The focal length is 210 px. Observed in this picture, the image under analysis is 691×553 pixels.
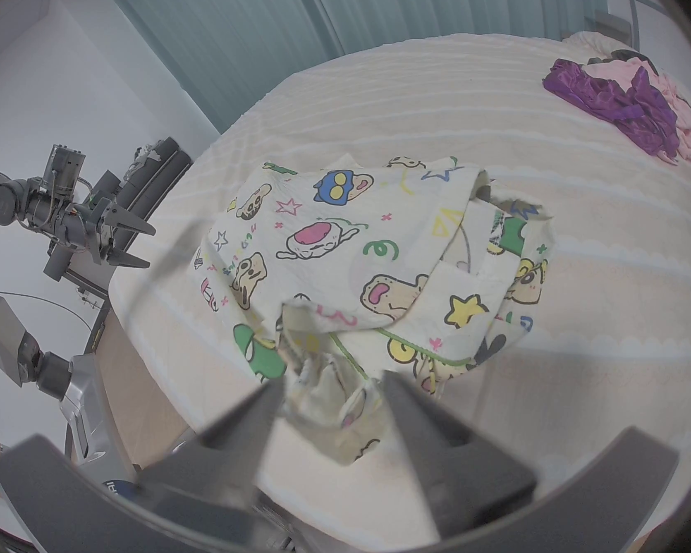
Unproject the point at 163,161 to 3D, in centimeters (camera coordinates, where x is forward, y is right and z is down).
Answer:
(139.4, -165.7, -105.4)

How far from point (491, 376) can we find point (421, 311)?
0.061m

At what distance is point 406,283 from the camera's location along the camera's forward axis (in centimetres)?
11.8

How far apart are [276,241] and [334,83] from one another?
624 millimetres

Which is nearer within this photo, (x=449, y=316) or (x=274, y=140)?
(x=449, y=316)

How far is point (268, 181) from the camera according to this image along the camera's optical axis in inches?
8.57

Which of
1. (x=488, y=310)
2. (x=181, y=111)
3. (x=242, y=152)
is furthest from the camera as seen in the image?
(x=181, y=111)

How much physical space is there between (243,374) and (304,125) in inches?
17.63

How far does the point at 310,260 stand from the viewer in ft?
0.483

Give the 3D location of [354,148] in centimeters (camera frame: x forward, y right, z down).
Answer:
(26.4, 1.5, -17.3)

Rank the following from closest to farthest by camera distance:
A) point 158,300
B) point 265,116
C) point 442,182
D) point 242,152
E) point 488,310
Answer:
point 488,310 → point 442,182 → point 158,300 → point 242,152 → point 265,116

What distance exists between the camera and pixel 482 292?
4.09 inches

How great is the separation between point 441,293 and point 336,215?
0.095 m

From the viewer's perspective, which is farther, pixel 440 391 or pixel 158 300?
pixel 158 300

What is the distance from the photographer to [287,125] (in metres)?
0.412

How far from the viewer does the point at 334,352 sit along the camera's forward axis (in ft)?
0.412

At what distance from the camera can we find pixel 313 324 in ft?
0.425

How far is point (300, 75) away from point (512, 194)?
4.064 feet

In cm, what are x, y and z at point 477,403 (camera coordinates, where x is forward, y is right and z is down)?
(10.3, 7.7, 7.3)

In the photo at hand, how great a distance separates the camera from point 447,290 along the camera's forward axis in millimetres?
112

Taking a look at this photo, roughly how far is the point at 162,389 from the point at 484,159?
436 millimetres

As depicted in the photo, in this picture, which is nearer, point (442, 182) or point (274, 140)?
point (442, 182)

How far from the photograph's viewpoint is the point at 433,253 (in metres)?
0.119
